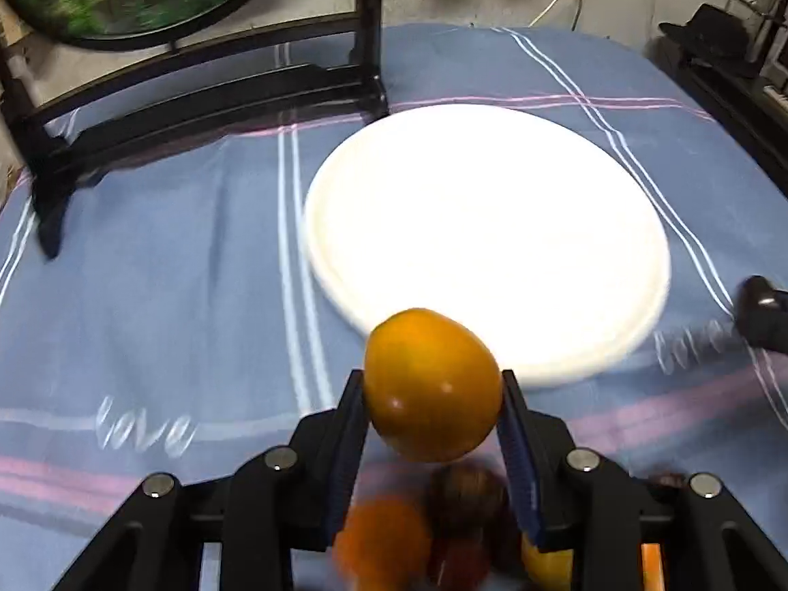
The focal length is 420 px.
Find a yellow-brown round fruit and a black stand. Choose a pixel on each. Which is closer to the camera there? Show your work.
Yellow-brown round fruit: at (431, 383), depth ≈ 9.8 cm
Black stand: at (155, 131), depth ≈ 31.1 cm
Depths: 9.8 < 31.1
Closer: yellow-brown round fruit
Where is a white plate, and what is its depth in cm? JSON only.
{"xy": [489, 217], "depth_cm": 31.1}
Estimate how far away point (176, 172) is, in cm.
32.4
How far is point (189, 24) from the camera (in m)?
0.253
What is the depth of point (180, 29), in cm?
25.3
